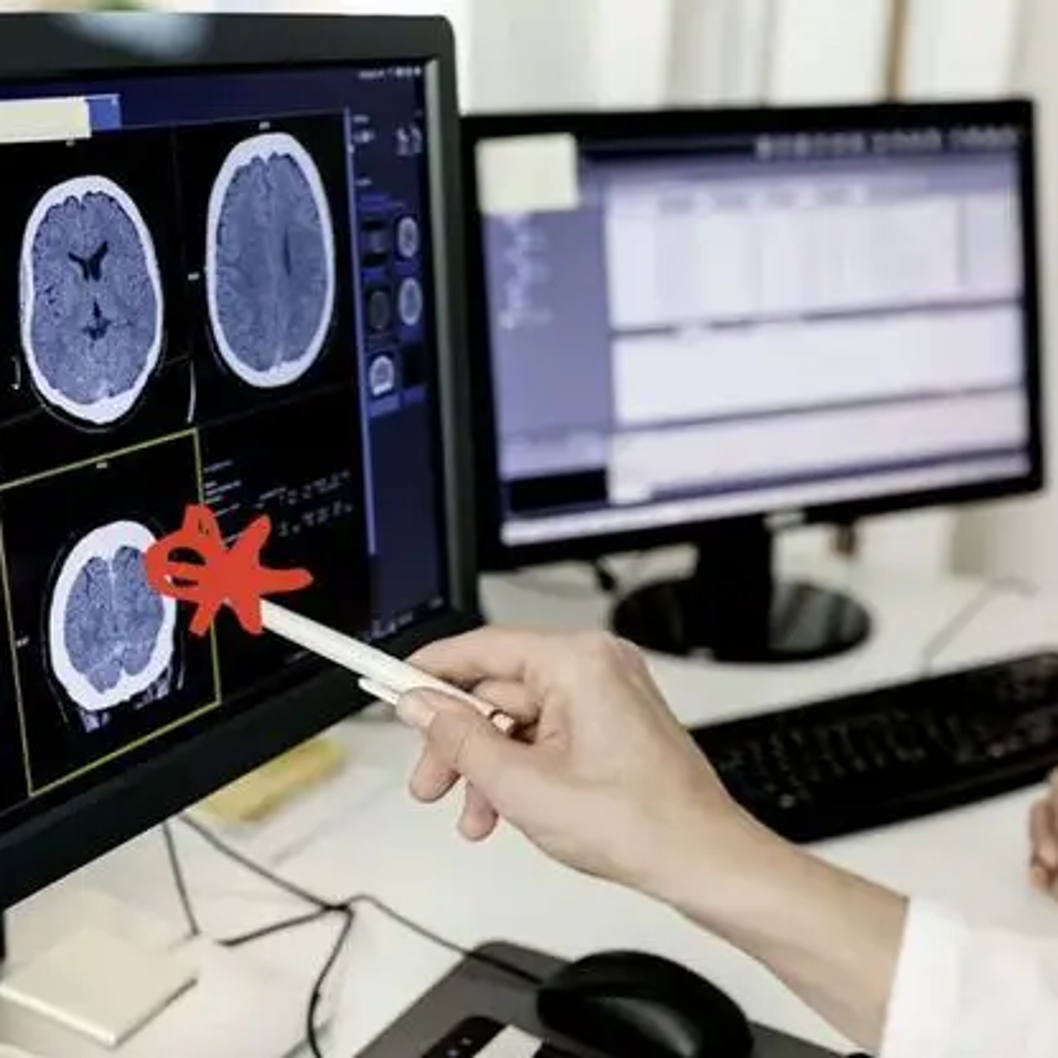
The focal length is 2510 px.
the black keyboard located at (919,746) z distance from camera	1.82 m.
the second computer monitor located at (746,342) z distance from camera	1.99 m.
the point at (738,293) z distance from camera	1.97 m.
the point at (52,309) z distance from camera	1.33 m.
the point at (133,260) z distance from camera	1.37 m.
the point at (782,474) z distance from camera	2.02 m.
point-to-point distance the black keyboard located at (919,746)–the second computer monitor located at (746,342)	0.36 m.
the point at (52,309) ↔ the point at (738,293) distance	0.81 m.
